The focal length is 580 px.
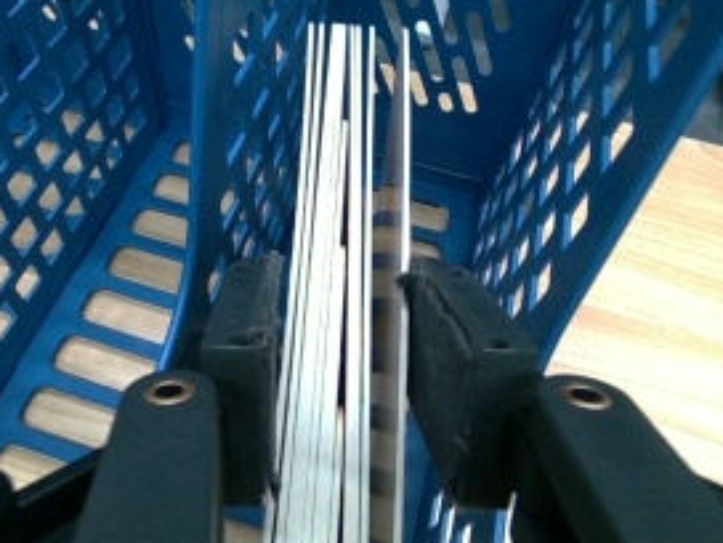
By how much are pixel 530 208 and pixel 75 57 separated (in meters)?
0.171

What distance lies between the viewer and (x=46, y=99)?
0.193 metres

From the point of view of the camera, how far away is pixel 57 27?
186 millimetres

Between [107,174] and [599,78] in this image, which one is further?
[107,174]

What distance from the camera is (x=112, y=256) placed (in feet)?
0.806

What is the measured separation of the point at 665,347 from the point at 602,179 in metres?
0.169

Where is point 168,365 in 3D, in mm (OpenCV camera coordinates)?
(-40, 19, 115)

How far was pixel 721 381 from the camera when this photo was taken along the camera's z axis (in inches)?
10.15

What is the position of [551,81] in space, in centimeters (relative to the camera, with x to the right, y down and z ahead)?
(6.2, -6.3, 20.1)

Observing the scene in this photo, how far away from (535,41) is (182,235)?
0.539 ft

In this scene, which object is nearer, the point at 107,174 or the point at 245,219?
the point at 245,219

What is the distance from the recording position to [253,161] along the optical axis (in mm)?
164

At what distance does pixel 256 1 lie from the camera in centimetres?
12.6

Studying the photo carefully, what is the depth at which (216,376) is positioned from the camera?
0.246 ft

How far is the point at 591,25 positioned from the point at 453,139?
9.1 cm

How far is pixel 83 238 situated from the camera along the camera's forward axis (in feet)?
0.775

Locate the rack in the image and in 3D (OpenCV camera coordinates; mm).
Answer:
(3, 232), at (-121, -13, 183)

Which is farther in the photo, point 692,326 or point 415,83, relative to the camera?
point 692,326
